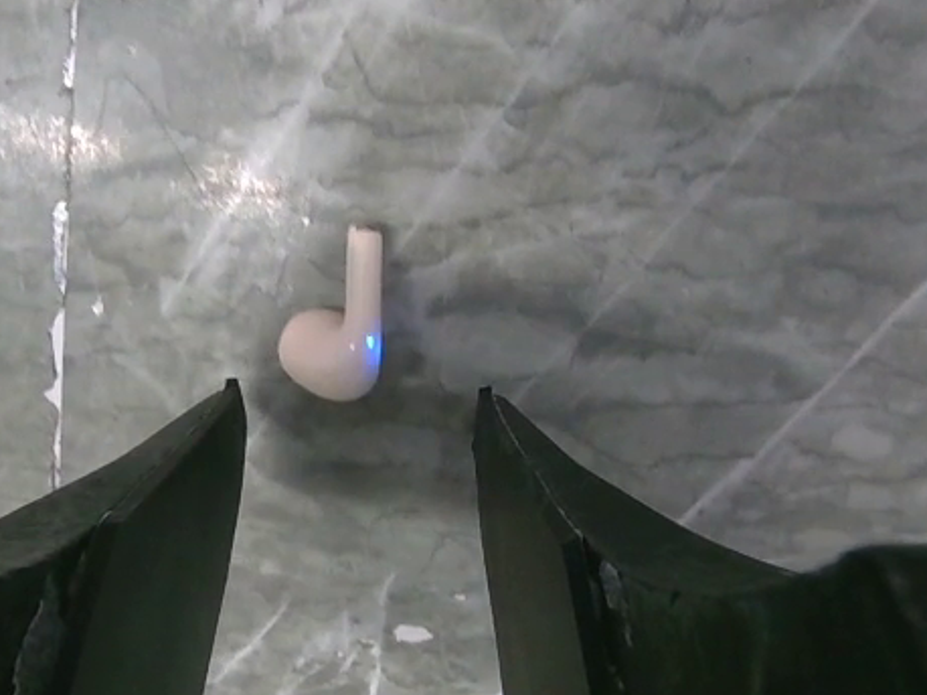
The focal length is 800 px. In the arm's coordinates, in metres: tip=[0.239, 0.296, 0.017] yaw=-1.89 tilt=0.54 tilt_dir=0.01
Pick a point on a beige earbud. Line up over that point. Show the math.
Beige earbud: pixel (332, 351)
Going straight down, the gripper lands at: (363, 396)
Error right in the image ~ -0.003 m
Error up in the image ~ 0.014 m
Image right, in the arm's axes = (cos(yaw), sin(yaw)) = (cos(-1.89), sin(-1.89)) = (-0.314, -0.949)
Image up, in the arm's axes = (-sin(yaw), cos(yaw)) = (0.949, -0.314)
Move = error right * image right + error up * image up = -0.003 * (-0.314, -0.949) + 0.014 * (0.949, -0.314) = (0.014, -0.002) m
Target = tip + move = (0.239, 0.296) + (0.014, -0.002) = (0.253, 0.294) m
Length of the move = sqrt(0.014**2 + (-0.002)**2) = 0.014 m
Already lined up (within 0.02 m)? 0.014 < 0.02, so yes
